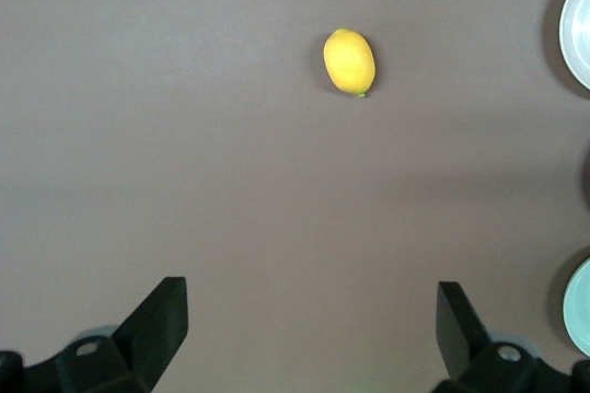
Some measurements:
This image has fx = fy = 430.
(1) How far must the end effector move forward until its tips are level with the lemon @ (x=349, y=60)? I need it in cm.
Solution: 38.1 cm
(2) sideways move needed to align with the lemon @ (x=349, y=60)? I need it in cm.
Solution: 2.2 cm to the right
